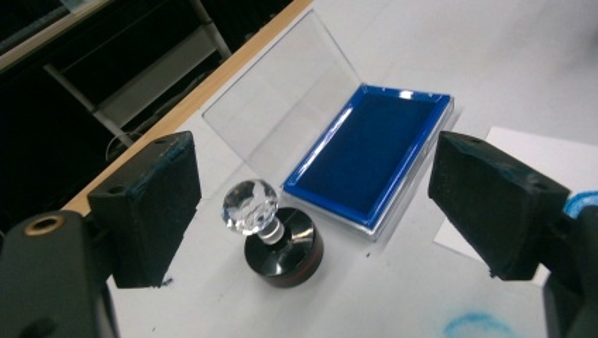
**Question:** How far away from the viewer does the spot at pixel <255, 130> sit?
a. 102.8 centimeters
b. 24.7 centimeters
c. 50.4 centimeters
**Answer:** b

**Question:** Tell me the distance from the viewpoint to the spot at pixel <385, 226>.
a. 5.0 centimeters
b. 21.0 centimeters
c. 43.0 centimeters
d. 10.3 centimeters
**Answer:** b

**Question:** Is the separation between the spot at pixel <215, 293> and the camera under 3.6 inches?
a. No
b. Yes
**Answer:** a

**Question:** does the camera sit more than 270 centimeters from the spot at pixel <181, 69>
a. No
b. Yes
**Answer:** a

